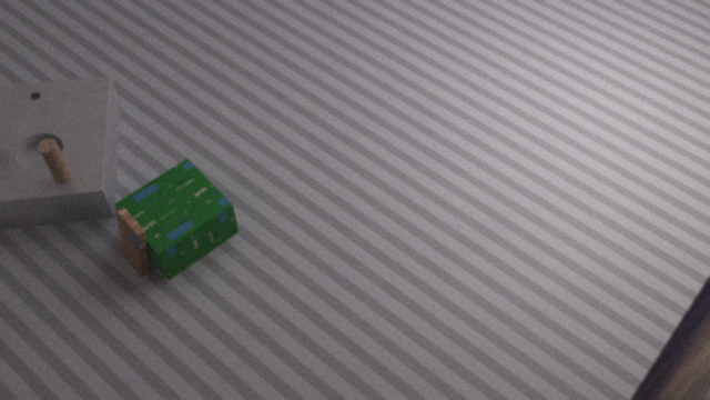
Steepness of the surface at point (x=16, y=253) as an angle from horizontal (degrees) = 0
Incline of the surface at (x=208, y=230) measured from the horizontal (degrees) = 90
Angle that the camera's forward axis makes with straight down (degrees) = 36
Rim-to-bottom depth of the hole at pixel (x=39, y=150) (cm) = 1.6
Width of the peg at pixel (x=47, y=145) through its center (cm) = 1.9
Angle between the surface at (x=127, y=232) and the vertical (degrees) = 13
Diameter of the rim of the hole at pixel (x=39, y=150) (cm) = 5.3
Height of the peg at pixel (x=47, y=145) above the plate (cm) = 5.5
